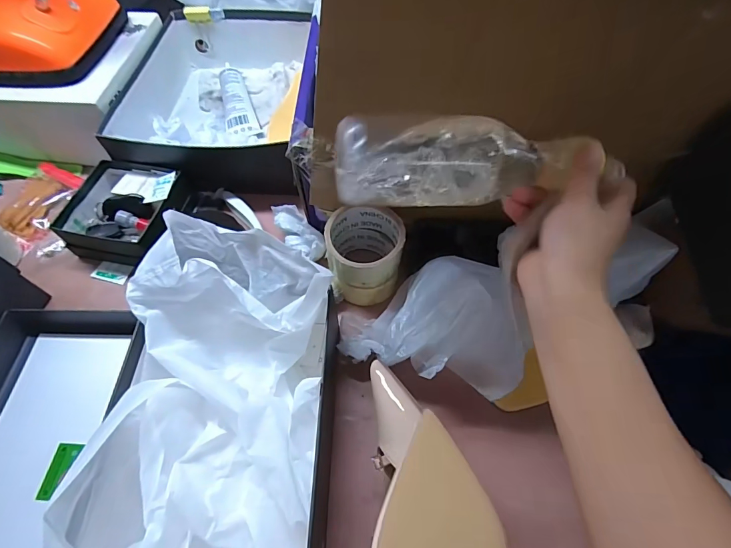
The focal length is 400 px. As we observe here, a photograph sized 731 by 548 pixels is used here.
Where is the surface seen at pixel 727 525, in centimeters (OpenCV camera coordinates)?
(18.8, 13.1, 20.5)

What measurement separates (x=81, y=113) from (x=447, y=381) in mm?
618

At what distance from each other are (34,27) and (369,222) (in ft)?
1.637

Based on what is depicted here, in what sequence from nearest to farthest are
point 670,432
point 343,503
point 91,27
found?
point 670,432
point 343,503
point 91,27

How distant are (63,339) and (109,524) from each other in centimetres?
27.5

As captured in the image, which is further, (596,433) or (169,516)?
(169,516)

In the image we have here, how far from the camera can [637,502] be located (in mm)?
220

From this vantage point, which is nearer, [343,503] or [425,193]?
[425,193]

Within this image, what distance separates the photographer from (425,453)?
0.257 metres

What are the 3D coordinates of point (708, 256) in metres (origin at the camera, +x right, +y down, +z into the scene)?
(0.294, -0.015, 0.339)

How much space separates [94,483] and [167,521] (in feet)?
0.220

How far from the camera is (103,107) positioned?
1.691 ft

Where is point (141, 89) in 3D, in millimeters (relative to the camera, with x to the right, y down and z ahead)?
(-329, -271, 582)

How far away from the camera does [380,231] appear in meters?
0.471

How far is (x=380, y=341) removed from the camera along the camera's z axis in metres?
0.419

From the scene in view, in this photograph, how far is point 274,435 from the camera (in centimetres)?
30.7

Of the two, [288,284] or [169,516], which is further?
[288,284]

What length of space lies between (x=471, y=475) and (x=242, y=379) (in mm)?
208

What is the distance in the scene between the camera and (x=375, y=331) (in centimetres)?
42.1

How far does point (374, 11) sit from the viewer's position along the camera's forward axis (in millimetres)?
347

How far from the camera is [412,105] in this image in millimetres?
388

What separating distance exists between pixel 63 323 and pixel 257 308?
302 millimetres

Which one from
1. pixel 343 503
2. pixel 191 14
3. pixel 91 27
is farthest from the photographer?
pixel 191 14
